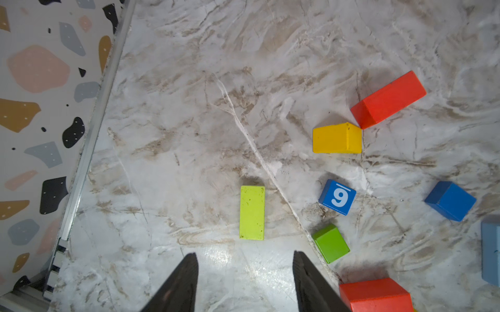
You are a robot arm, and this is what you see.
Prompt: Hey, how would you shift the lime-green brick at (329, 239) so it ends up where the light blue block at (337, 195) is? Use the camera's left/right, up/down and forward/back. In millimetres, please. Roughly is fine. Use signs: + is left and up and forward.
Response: (-11, +48, +1)

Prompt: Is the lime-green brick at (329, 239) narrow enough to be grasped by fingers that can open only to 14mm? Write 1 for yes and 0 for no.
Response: 0

